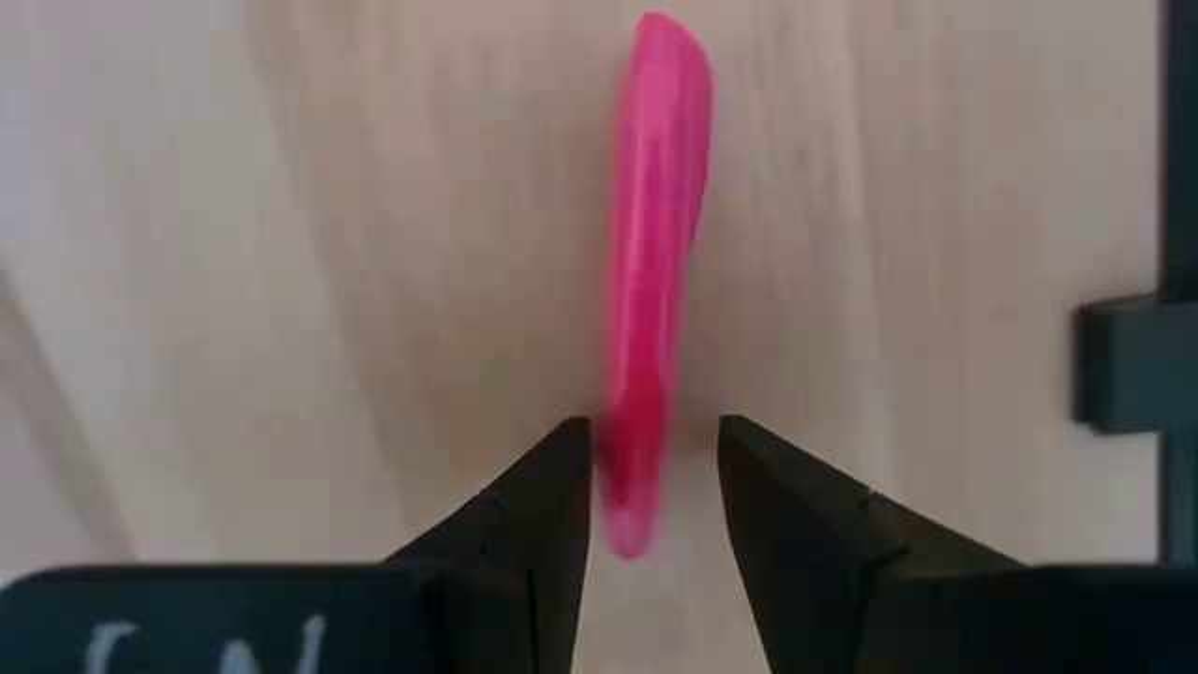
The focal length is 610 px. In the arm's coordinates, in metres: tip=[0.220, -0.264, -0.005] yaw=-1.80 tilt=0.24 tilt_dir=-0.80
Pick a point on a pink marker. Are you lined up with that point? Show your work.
Pink marker: at (652, 281)
Where the gripper would land: (659, 448)
Error right in the image ≈ -0.003 m
Error up in the image ≈ 0.030 m
Image right, in the arm's axes = (cos(yaw), sin(yaw)) = (cos(-1.80), sin(-1.80)) = (-0.227, -0.974)
Image up, in the arm's axes = (-sin(yaw), cos(yaw)) = (0.974, -0.227)
Move = error right × image right + error up × image up = -0.003 × (-0.227, -0.974) + 0.030 × (0.974, -0.227) = (0.030, -0.004) m
Goal = tip + move = (0.220, -0.264) + (0.030, -0.004) = (0.250, -0.268) m
Distance to move = √(0.030² + (-0.004)²) = 0.030 m
Lined up (within 0.02 m)? 0.030 ≥ 0.02, so no
